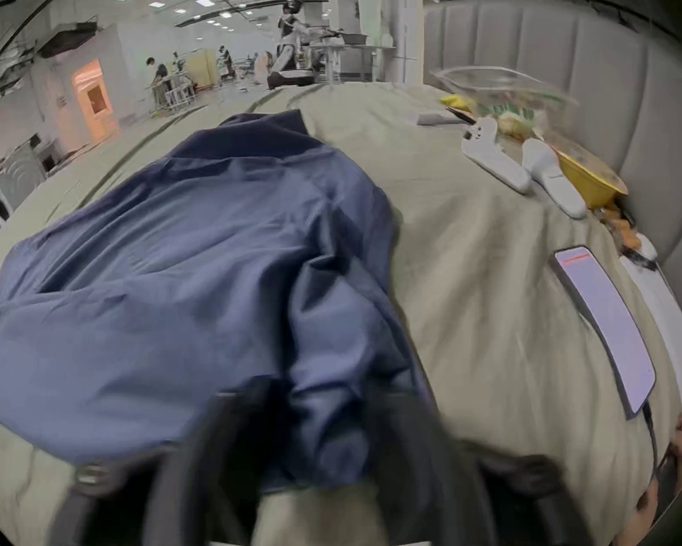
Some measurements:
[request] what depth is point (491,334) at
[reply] Seen from the camera, point (491,334) lies at a depth of 129mm.
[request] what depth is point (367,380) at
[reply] Seen from the camera, point (367,380) lies at a depth of 100mm.
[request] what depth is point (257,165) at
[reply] Seen from the camera, point (257,165) lies at a depth of 235mm.
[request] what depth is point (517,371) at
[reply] Seen from the camera, point (517,371) lies at a depth of 113mm.
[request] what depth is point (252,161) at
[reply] Seen from the camera, point (252,161) lies at a depth of 234mm.
